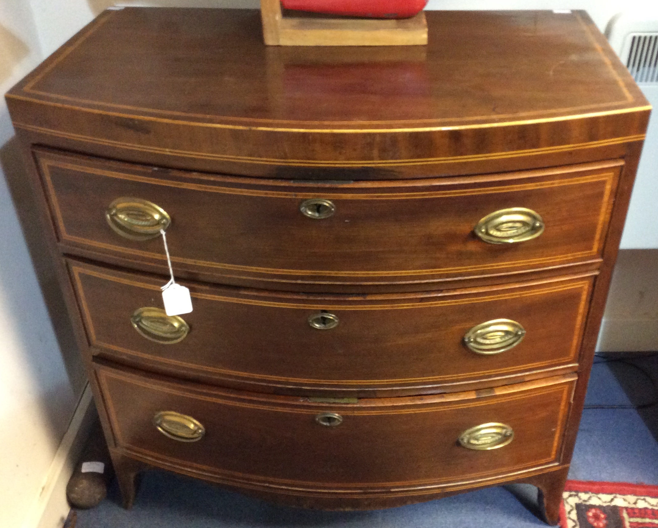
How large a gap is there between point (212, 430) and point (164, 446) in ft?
0.45

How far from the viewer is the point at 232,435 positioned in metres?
1.11

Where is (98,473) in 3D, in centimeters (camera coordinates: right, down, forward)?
(-50, 45, 135)

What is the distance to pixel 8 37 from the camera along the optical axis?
3.69ft

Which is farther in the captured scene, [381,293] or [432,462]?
[432,462]

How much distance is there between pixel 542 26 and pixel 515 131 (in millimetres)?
355

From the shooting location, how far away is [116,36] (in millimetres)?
1028

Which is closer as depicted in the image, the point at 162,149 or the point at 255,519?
the point at 162,149

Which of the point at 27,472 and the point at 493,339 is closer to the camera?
the point at 493,339

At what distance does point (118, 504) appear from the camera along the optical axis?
1372 mm

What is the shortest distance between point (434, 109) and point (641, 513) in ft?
3.39

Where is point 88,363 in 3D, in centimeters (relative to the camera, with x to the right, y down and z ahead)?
(-42, 17, 110)

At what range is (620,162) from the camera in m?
0.82

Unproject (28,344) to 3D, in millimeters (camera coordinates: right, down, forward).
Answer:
(-579, 155, 1210)

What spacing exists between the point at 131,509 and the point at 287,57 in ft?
3.30

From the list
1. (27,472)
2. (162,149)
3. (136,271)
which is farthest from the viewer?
(27,472)

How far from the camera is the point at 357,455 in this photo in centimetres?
109

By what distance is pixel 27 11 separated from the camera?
120 centimetres

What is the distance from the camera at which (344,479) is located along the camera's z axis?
44.6 inches

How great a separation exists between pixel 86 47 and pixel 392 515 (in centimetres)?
108

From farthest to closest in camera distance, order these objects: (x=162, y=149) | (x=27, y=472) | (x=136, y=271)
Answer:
1. (x=27, y=472)
2. (x=136, y=271)
3. (x=162, y=149)

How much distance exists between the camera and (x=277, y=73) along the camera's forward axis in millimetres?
904

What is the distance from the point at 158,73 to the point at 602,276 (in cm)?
71
